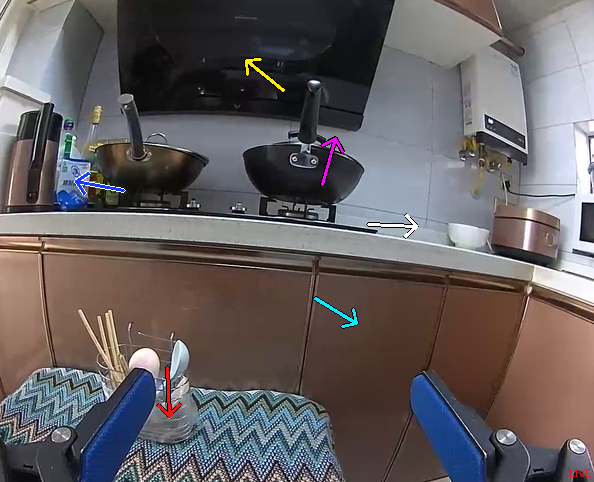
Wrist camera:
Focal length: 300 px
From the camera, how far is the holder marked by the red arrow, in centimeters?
35.3 cm

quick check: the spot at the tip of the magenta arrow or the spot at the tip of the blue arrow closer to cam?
The spot at the tip of the blue arrow

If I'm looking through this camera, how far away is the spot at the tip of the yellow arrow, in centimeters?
84.7 cm

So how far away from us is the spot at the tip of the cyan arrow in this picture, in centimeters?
57.0 cm

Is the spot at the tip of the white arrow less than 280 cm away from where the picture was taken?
Yes

